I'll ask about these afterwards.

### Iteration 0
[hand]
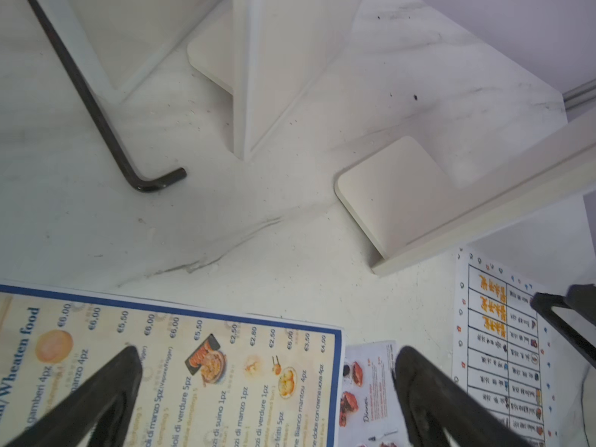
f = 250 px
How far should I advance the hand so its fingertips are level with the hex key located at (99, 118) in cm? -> Estimated 14.7 cm.
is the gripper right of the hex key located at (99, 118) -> Yes.
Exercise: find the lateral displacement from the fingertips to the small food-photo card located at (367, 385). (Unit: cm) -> Close to 9.2 cm to the right.

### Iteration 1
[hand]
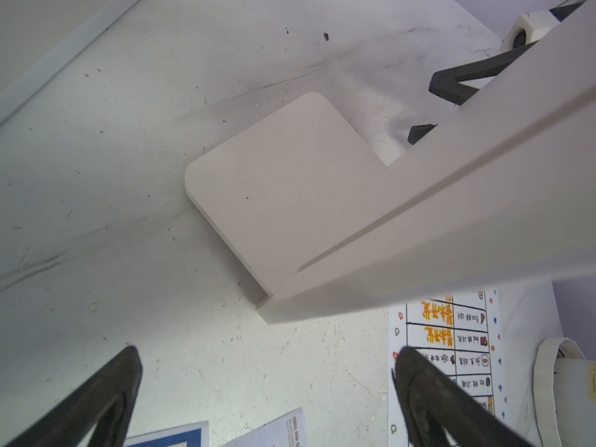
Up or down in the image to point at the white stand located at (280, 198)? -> I'd say up.

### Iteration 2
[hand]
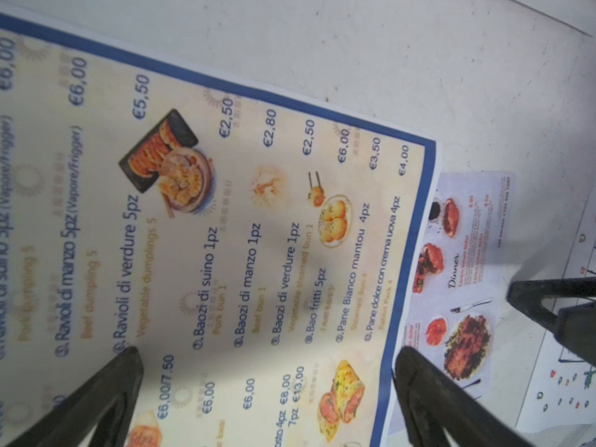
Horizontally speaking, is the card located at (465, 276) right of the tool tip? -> Yes.

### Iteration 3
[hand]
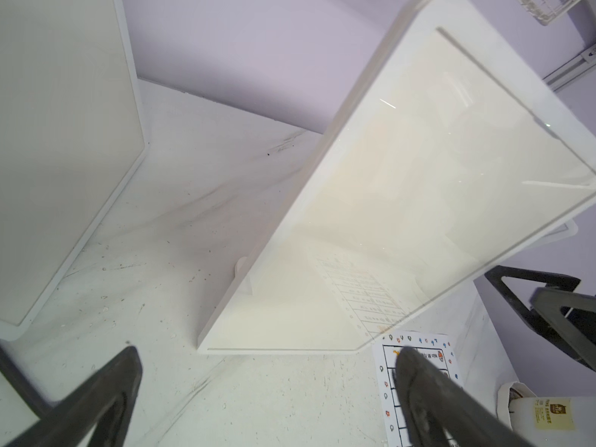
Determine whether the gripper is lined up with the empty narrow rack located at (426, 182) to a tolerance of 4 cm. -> No.

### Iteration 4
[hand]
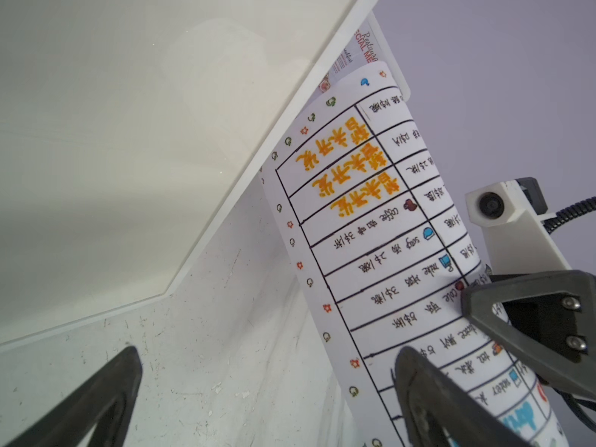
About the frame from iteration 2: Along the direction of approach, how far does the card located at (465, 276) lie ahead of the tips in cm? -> Around 5.7 cm to go.
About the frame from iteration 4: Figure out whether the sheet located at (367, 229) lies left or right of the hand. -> Easy: right.
